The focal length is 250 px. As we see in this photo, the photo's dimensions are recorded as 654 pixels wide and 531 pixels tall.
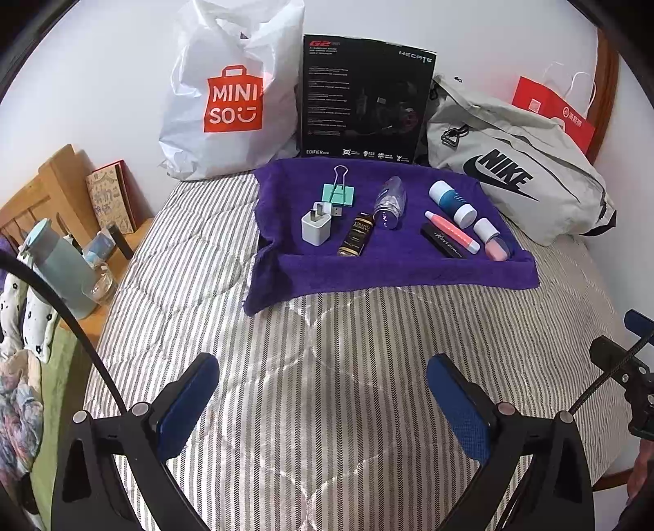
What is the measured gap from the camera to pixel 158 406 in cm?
6.4

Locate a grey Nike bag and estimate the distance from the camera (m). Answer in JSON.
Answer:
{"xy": [519, 180], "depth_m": 0.289}

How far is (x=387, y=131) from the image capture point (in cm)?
36.7

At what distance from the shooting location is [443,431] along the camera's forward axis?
0.168 metres

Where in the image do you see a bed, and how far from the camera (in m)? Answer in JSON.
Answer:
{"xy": [368, 368], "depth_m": 0.206}

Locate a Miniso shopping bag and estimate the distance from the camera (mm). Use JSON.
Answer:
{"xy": [229, 94], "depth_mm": 252}

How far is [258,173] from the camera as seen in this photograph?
334mm

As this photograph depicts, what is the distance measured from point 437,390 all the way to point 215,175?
1.393 ft

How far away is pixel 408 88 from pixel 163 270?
450 millimetres

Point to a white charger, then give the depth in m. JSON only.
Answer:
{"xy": [316, 228], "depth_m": 0.262}

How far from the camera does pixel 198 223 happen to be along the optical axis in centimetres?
31.2

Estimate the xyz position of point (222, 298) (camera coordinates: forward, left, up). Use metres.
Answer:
(0.243, 0.104, -0.016)

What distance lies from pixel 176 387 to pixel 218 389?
0.131 metres

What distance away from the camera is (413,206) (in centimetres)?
33.6

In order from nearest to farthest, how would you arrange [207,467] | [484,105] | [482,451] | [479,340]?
[482,451] → [207,467] → [479,340] → [484,105]

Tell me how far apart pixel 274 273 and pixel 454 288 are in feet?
0.646

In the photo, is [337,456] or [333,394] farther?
[333,394]

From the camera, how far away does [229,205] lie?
0.334 m

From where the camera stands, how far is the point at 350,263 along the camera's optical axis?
0.229 m

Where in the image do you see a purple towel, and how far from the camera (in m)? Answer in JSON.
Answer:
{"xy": [388, 266], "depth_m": 0.231}

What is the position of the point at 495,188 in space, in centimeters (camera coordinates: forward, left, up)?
(32.9, -29.1, 16.1)

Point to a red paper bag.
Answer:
(552,110)

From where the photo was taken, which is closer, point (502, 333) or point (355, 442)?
point (355, 442)
